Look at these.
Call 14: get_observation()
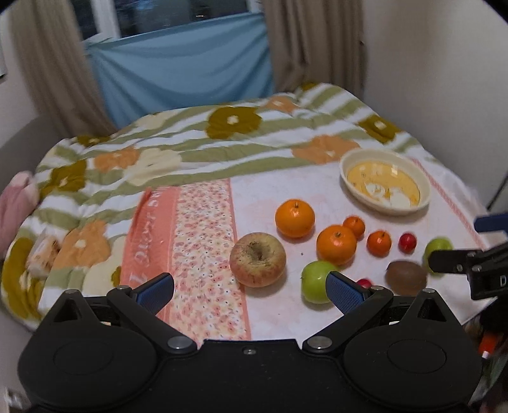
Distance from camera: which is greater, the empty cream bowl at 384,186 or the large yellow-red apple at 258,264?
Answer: Between the empty cream bowl at 384,186 and the large yellow-red apple at 258,264, the one lying at greater depth is the empty cream bowl.
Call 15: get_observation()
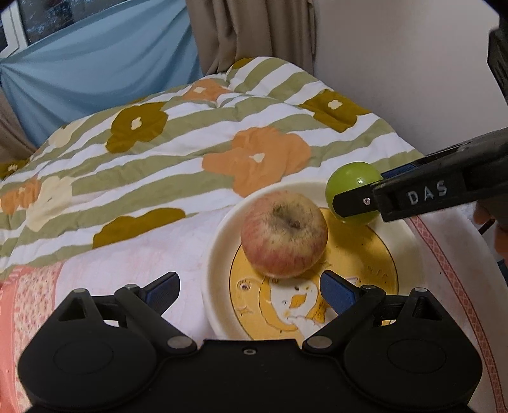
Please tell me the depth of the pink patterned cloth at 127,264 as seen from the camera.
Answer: Along the camera's viewing axis, the pink patterned cloth at 127,264 is 23.8 cm out.
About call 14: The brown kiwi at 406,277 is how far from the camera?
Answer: The photo places the brown kiwi at 406,277 at a depth of 25.9 cm.
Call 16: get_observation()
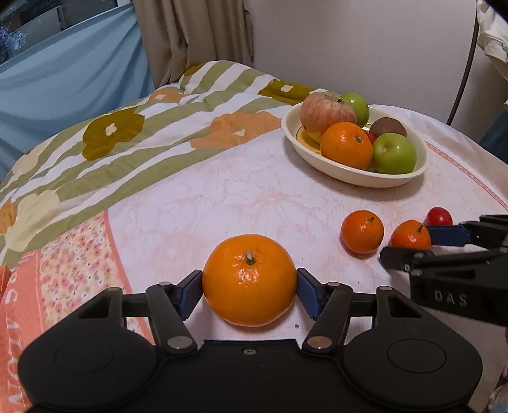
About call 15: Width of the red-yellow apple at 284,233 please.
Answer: For the red-yellow apple at 284,233, the width is 6.9 cm.
